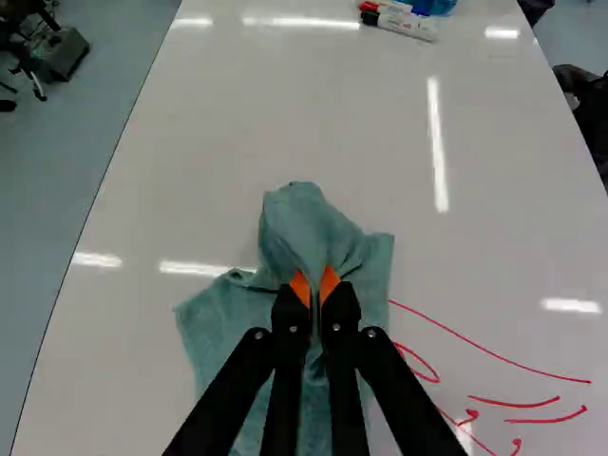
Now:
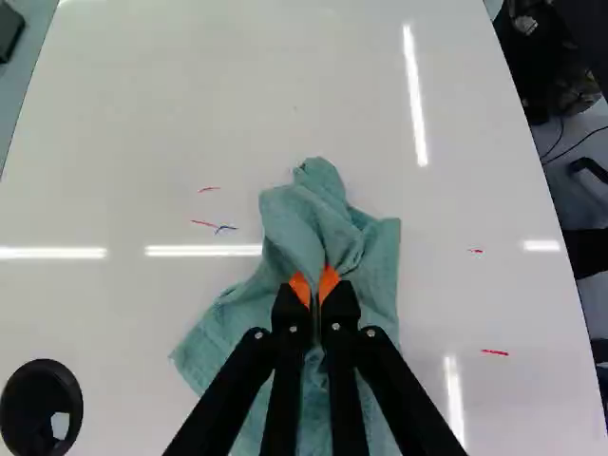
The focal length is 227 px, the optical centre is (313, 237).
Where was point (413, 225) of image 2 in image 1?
[523, 348]
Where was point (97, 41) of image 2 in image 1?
[196, 109]
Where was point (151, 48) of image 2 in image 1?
[251, 126]
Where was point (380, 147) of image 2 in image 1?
[482, 254]
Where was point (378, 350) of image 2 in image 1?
on the gripper
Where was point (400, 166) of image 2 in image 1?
[504, 278]
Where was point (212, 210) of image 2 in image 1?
hidden
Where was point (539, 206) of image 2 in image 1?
out of view
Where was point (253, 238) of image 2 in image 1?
hidden
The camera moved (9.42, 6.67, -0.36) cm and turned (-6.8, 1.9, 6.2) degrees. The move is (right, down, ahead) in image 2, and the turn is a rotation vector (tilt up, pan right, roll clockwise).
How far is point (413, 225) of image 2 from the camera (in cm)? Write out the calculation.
In image 1: (523, 348)
Lens distortion: small
Without the rotation = (523, 348) rotated by (6.8, -1.9, -6.2) degrees = (510, 293)
Shift in x = 510 - 413 = 97 px
Pixels from centre = 510 - 313 = 197 px
Depth = (focal length * move right - pixels from centre * move ahead) / shift = (227 * 9.42 - 197 * (-0.36)) / 97 = (2138.34 - (-70.92)) / 97 = 2209.26 / 97 = 22.8 cm
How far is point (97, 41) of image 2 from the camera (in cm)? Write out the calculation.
In image 1: (196, 109)
Lens distortion: too large to triangulate
Estimated depth ≈ 27.3 cm
